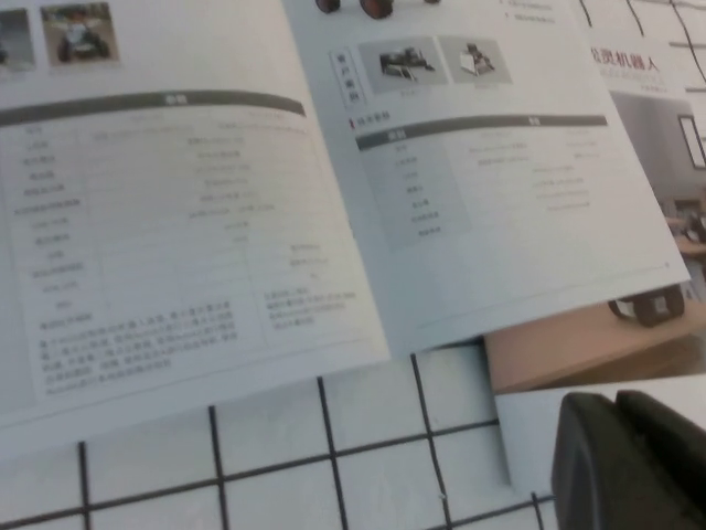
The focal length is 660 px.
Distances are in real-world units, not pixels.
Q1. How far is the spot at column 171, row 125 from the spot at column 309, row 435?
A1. 14.5 cm

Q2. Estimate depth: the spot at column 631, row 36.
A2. 48.3 cm

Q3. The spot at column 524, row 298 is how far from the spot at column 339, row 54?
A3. 16.1 cm

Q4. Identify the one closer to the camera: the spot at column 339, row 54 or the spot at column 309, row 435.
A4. the spot at column 309, row 435

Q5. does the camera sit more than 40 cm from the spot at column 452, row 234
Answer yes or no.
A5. no

